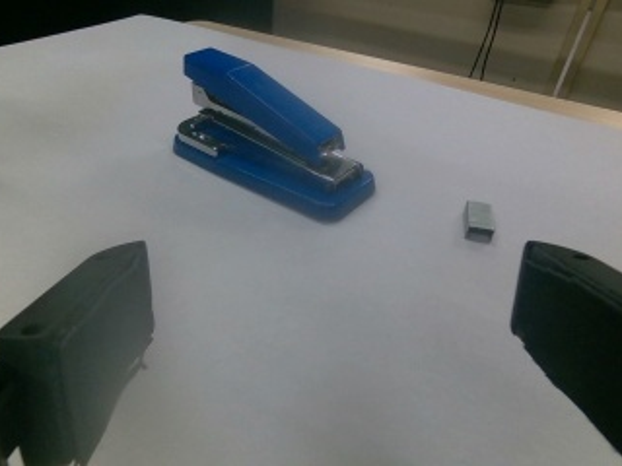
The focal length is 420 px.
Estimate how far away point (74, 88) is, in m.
0.37
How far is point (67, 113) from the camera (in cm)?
33.0
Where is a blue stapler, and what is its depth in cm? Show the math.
Location: (257, 138)
Endpoints: (247, 187), (293, 95)
Size in pixels = √((293 - 247)² + (187 - 95)²) = 103 px
True size ≈ 5.8 cm
Depth = focal length × true size / size in pixels = 420 × 5.8 / 103 = 23.7 cm
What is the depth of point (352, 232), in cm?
21.9
